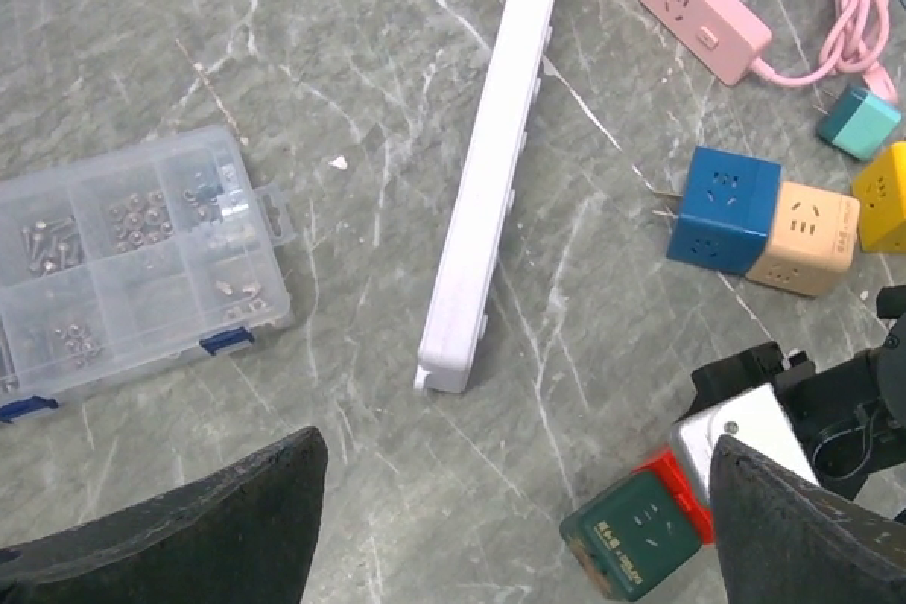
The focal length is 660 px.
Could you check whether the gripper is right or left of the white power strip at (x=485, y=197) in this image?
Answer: right
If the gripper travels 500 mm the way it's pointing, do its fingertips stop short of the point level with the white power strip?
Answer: no
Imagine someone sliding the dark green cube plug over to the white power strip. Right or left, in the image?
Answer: left
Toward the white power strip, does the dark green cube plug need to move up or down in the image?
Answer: up
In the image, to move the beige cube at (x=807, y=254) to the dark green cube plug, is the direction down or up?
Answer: down
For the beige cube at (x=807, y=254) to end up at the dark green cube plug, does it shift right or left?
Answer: left
